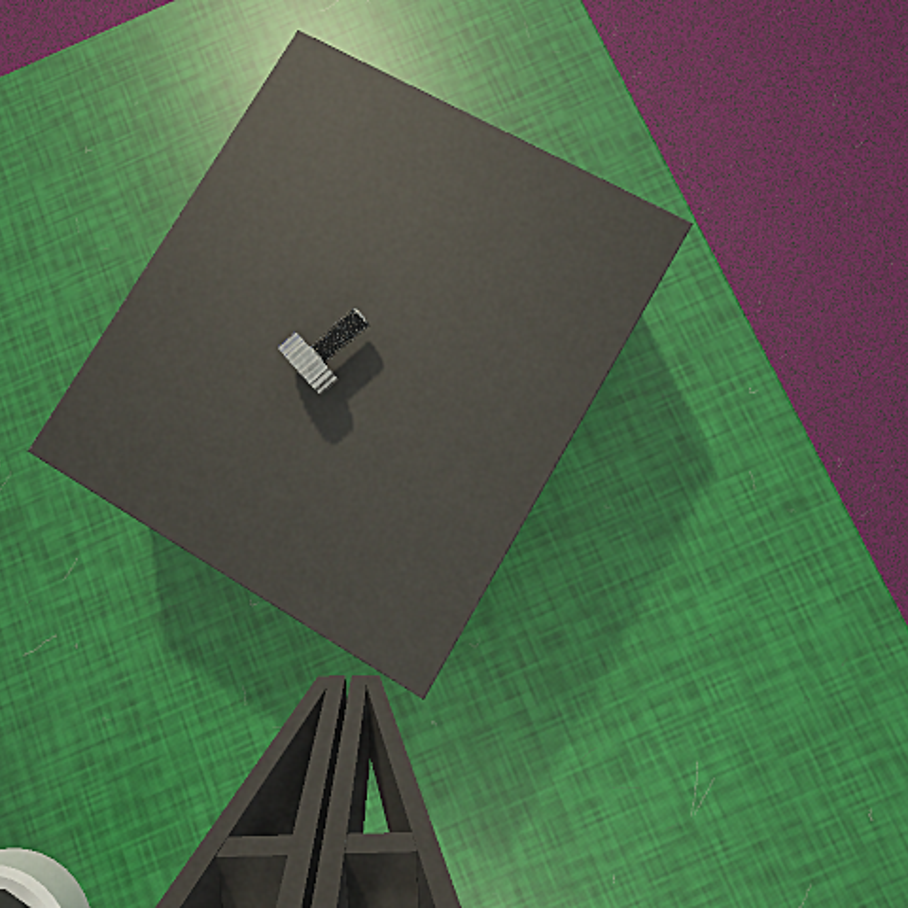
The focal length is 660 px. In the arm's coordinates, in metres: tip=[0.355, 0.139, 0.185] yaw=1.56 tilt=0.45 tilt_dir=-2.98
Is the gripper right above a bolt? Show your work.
Bolt: at (316, 354)
Going straight down, the gripper lands at: (435, 599)
Gap right in the image ≈ -0.041 m
Gap up in the image ≈ 0.092 m
Image right, in the arm's axes = (cos(yaw), sin(yaw)) = (cos(1.56), sin(1.56)) = (0.011, 1.000)
Image up, in the arm's axes = (-sin(yaw), cos(yaw)) = (-1.000, 0.011)
Move = gap right · image right + gap up · image up = -0.041 · (0.011, 1.000) + 0.092 · (-1.000, 0.011) = (-0.092, -0.040) m
Goal = tip + move = (0.355, 0.139) + (-0.092, -0.040) = (0.263, 0.099) m
Length of the move = √((-0.092)² + (-0.040)²) = 0.100 m
Lined up (within 0.02 m)? 0.100 ≥ 0.02, so no
